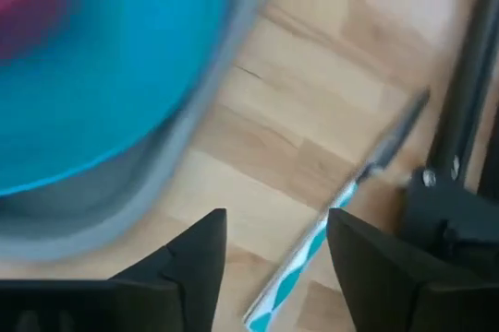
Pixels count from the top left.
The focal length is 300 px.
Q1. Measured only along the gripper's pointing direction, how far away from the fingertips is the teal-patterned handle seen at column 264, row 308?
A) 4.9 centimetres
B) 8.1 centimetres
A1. A)

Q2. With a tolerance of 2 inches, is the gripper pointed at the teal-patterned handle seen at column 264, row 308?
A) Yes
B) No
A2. B)

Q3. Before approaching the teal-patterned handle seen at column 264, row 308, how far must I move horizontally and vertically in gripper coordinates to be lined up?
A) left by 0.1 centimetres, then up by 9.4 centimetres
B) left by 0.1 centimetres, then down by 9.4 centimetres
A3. B)

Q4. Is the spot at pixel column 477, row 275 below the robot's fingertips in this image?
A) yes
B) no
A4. A)

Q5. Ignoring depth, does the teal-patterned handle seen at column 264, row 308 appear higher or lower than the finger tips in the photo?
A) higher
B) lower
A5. B)

